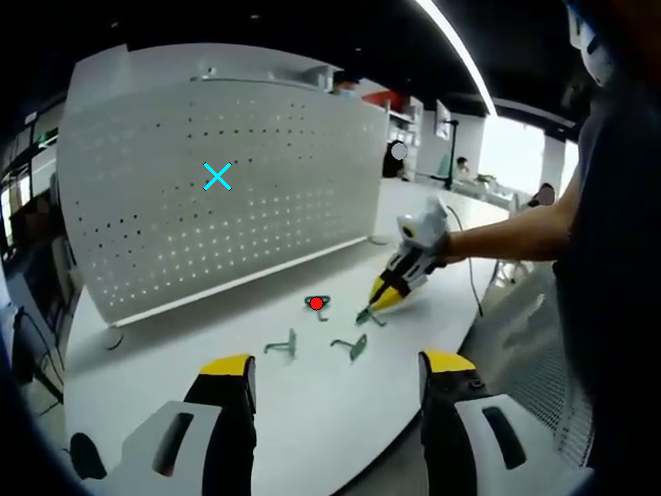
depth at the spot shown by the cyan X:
30cm
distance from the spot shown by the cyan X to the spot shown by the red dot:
27cm
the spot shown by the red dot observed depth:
37cm
